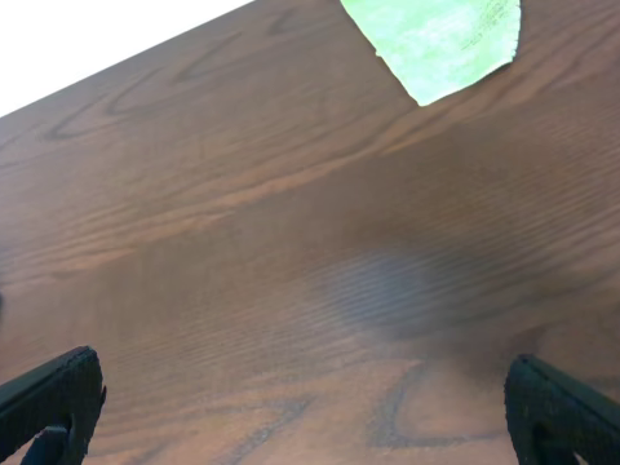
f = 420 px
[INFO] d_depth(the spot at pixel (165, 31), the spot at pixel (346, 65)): 13.7 centimeters
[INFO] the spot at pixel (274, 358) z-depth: 31.0 centimeters
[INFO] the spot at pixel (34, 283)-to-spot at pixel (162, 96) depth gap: 10.5 centimeters
